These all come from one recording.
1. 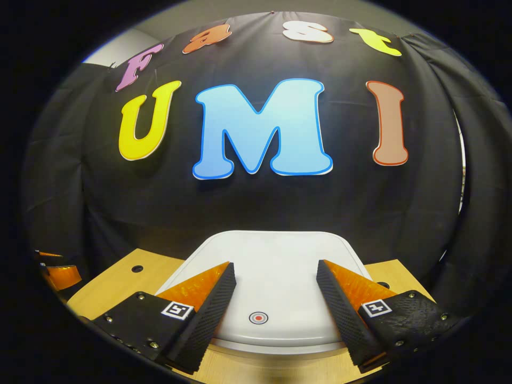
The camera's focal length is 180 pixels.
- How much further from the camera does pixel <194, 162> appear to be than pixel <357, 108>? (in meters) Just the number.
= 0.112
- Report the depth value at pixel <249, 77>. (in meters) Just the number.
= 0.381
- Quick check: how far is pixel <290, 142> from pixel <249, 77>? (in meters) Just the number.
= 0.247
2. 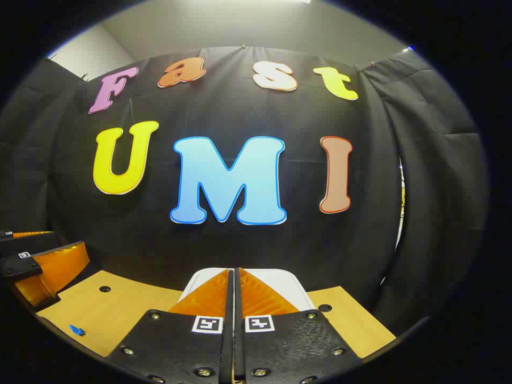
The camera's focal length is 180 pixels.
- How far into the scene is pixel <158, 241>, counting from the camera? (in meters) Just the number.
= 0.513
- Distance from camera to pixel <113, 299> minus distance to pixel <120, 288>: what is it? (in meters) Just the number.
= -0.098
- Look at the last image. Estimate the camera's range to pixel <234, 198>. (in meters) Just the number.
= 0.490
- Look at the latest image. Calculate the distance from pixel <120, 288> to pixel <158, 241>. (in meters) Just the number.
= 0.355
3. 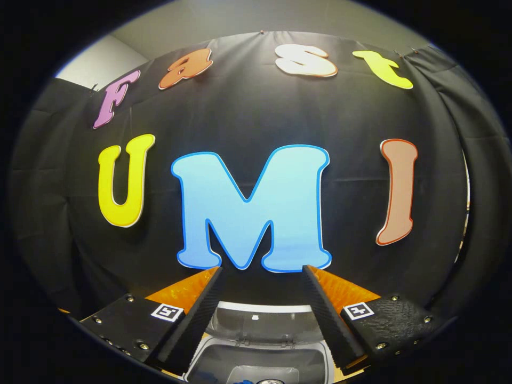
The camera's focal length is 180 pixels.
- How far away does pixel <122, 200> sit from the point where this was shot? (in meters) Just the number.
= 0.405
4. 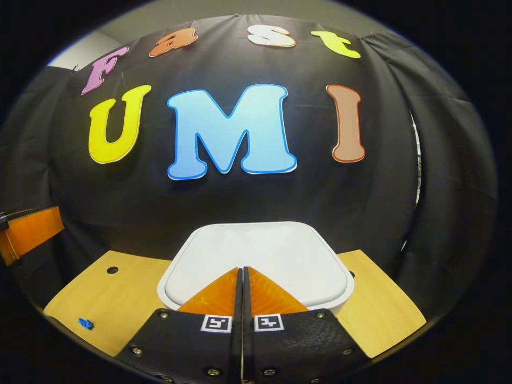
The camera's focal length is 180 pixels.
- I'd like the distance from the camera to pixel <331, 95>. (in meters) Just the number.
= 0.421
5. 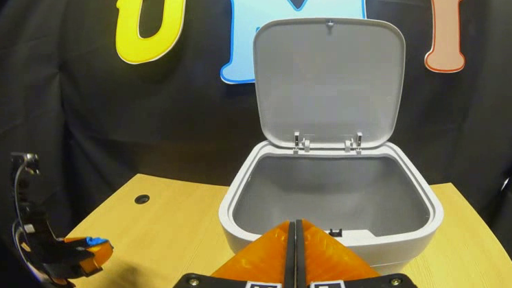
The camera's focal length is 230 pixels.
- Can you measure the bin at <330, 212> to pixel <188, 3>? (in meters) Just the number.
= 0.628
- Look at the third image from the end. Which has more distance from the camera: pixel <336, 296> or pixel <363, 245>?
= pixel <363, 245>
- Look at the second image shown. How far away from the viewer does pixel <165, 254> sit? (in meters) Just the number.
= 0.520
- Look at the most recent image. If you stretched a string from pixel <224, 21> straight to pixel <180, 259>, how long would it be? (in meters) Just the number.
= 0.621
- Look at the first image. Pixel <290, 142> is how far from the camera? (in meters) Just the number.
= 0.378
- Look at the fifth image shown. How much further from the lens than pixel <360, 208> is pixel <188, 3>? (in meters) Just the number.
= 0.090
